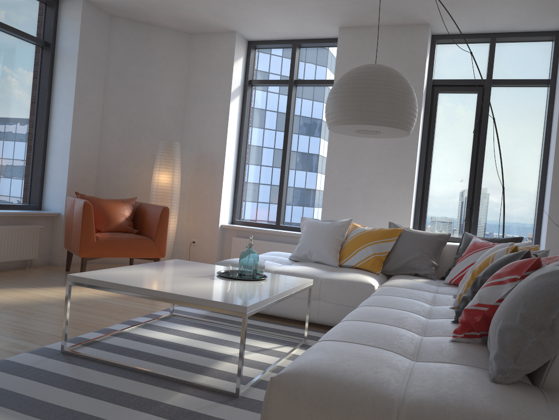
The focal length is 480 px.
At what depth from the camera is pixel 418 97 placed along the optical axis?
17.1 feet

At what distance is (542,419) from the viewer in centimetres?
134

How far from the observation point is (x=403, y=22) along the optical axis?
205 inches

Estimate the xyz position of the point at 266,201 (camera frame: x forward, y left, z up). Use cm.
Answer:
(632, 17, 11)

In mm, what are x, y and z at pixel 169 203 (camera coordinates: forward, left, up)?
(5698, 1295, 80)

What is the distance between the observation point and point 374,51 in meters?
5.39

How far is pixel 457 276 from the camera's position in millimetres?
3707

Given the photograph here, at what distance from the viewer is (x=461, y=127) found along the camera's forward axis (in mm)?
5500

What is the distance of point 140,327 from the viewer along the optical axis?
3296mm

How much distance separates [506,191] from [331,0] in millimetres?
2781

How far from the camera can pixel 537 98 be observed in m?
5.23

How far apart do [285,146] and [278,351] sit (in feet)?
11.5

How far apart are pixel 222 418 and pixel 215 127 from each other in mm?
4485

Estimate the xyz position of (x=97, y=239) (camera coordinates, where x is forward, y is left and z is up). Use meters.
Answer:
(4.64, 1.74, -0.28)

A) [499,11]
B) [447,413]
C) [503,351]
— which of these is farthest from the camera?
[499,11]

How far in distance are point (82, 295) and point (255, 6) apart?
11.1ft

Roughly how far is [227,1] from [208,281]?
345 centimetres

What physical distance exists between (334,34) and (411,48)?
1003mm

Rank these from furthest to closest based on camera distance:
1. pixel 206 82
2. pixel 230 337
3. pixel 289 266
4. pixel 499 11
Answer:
pixel 206 82
pixel 499 11
pixel 289 266
pixel 230 337

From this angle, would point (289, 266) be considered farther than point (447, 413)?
Yes

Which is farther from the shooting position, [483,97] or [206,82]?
[206,82]

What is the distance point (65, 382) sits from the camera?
2273mm

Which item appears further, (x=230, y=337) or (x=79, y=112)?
(x=79, y=112)
